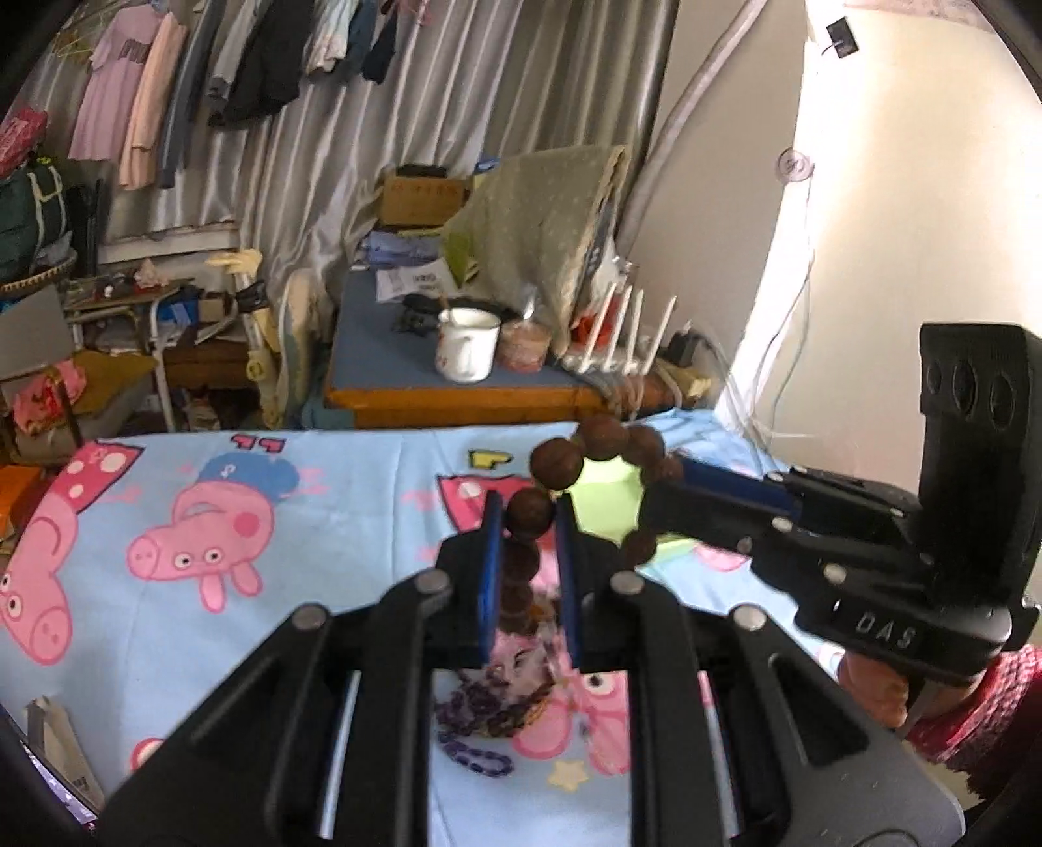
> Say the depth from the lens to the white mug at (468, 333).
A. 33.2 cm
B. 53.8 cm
B
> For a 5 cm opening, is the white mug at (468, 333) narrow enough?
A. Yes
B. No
B
